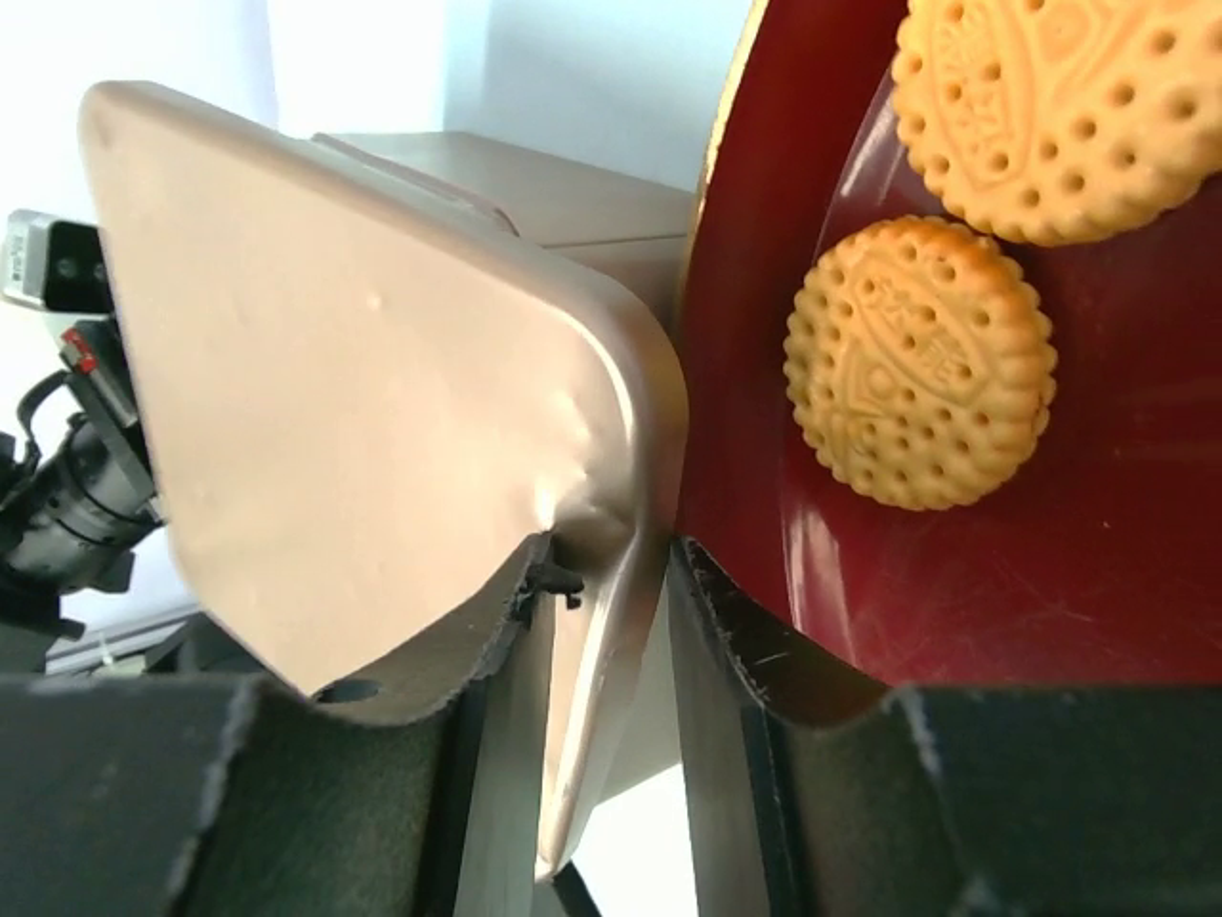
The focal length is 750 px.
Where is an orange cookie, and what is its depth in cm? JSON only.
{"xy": [919, 354], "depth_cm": 11.7}
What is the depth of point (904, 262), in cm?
11.5
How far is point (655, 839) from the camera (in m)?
0.27
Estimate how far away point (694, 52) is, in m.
0.17
